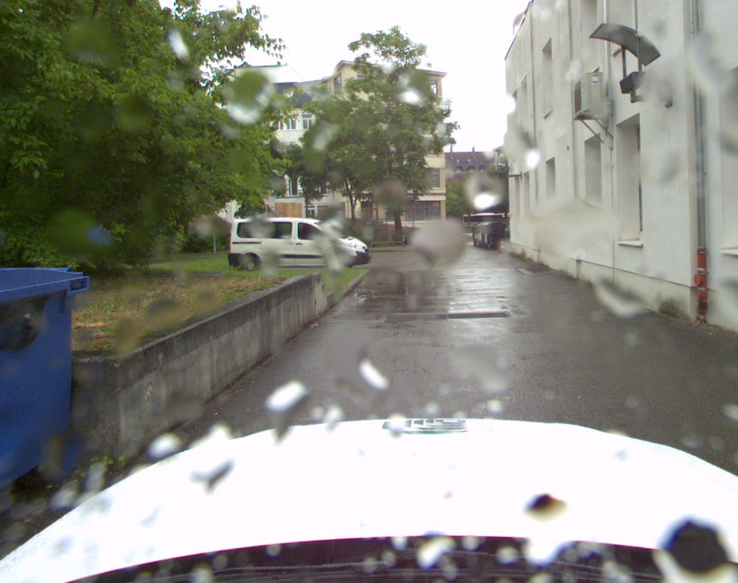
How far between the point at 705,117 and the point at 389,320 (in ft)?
18.2

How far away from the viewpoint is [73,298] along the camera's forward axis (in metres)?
3.32

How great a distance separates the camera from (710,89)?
621 cm

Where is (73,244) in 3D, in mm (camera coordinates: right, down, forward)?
(-3674, -620, 6786)

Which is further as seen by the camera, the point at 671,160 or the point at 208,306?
the point at 671,160

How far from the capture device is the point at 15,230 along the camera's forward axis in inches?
265

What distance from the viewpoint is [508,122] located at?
21.9 meters

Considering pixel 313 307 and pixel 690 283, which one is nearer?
pixel 690 283

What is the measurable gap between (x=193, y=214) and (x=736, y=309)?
8601mm

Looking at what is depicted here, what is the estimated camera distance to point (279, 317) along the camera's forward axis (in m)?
6.73

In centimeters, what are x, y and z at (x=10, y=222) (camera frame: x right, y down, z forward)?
(-445, -89, 683)

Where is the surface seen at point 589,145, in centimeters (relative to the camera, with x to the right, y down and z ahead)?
(523, -337, 1130)

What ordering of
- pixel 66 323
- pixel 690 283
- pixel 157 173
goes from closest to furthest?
pixel 66 323 < pixel 690 283 < pixel 157 173

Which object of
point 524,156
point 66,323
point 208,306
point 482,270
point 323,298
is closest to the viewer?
point 66,323

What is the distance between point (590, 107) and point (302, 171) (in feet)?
82.7

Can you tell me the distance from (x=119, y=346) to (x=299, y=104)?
17.2ft

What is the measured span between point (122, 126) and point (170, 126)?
0.76 m

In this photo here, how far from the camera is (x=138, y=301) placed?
19.3ft

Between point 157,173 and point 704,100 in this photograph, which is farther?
point 157,173

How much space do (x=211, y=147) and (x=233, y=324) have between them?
13.3 feet

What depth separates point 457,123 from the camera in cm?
3402

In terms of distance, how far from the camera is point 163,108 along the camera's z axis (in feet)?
22.9

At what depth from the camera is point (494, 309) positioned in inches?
366
